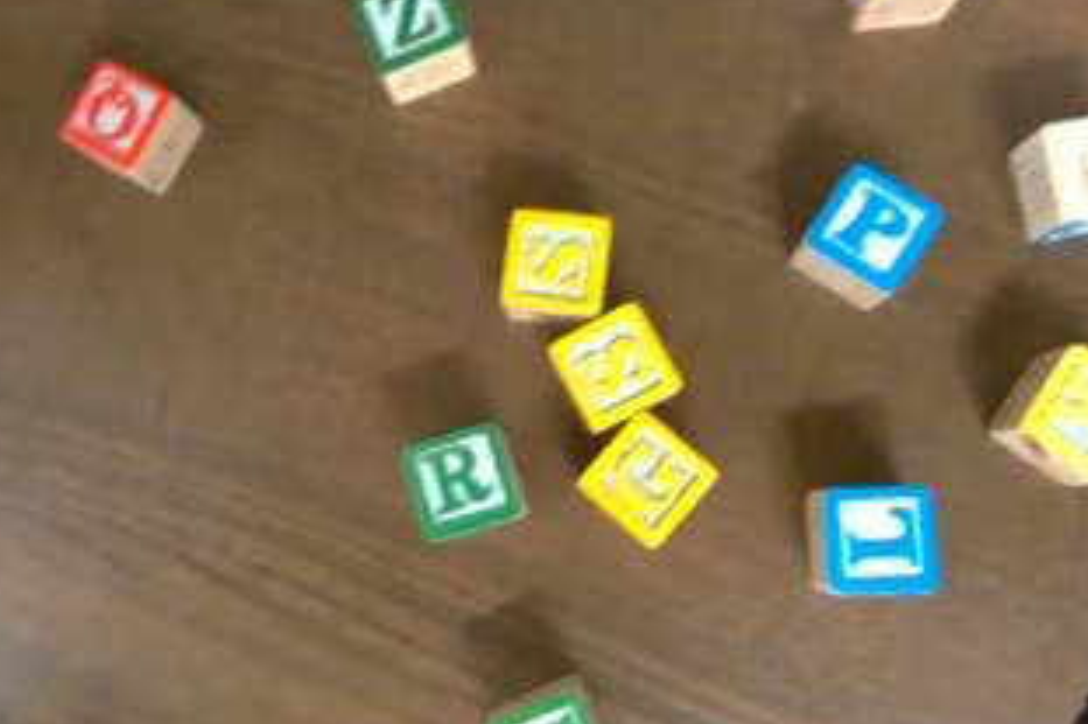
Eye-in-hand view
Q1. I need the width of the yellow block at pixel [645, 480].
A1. 3.1 cm

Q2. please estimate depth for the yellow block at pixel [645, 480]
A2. 34.0 cm

